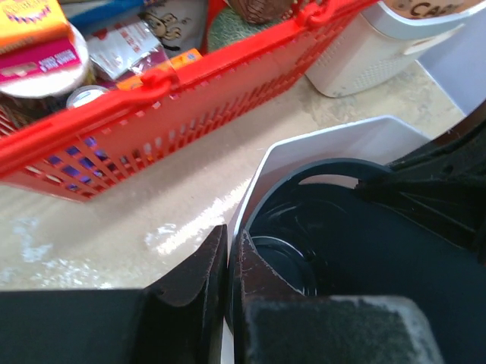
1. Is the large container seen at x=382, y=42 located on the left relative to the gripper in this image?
No
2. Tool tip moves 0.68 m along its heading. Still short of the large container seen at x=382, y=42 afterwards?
No
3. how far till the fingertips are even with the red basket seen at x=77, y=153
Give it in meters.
0.105
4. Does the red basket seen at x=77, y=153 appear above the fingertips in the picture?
Yes
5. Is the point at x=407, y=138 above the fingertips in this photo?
Yes
